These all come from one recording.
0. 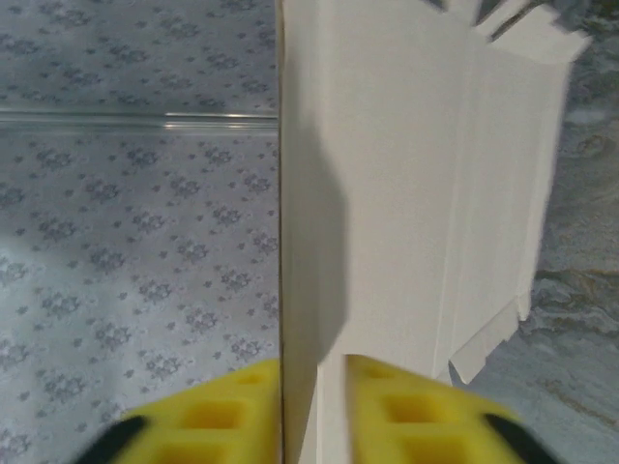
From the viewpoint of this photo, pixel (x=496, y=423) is 6.0 centimeters away.
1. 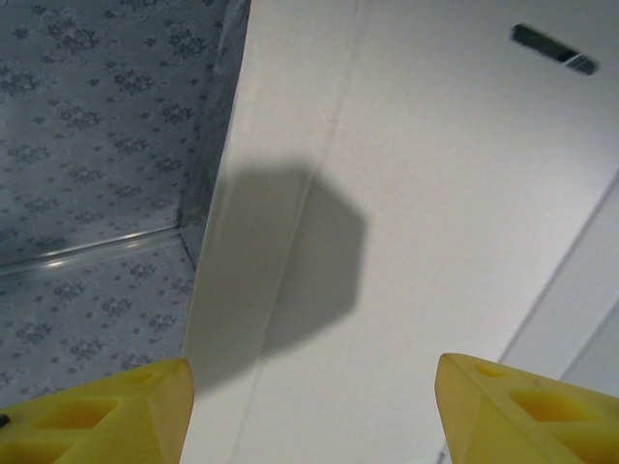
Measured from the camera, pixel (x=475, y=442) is 7.4 centimeters away.
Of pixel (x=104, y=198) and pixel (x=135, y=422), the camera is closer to pixel (x=135, y=422).
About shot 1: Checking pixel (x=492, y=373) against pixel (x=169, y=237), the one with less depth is pixel (x=492, y=373).
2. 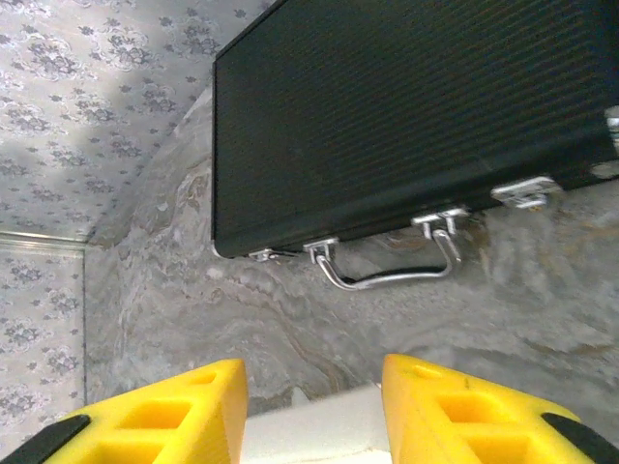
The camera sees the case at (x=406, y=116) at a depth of 20.8 centimeters.
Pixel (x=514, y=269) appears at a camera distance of 22.0 centimeters.
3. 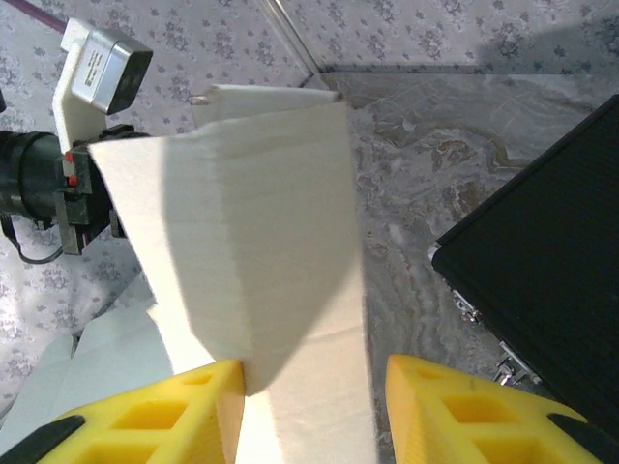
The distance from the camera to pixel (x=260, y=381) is 9.3 centimeters.
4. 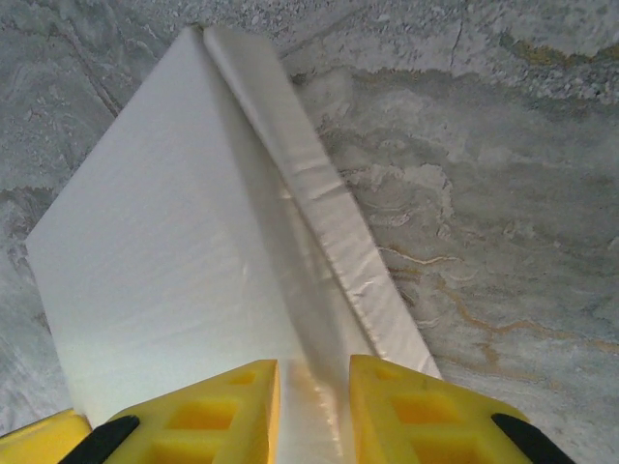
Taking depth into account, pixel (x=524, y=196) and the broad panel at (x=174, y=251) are 11.9 centimeters apart.
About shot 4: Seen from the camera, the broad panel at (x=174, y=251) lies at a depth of 14.4 centimeters.
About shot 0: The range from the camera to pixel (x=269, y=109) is 72.4 centimeters.
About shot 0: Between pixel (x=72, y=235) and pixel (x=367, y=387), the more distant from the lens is pixel (x=72, y=235).
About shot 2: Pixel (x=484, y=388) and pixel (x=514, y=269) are 17.2 centimeters apart.
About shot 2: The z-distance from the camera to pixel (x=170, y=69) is 49.1 centimeters.
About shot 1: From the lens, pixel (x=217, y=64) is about 50.4 centimeters away.
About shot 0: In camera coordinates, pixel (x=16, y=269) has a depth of 54.4 centimeters.
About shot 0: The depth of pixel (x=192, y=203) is 66.0 centimeters.
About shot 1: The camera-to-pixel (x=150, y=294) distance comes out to 74.2 centimeters.
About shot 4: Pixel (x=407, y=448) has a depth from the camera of 5.5 centimeters.
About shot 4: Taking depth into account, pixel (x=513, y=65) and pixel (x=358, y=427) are 9.3 centimeters apart.
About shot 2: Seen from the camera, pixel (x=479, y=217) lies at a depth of 23.8 centimeters.
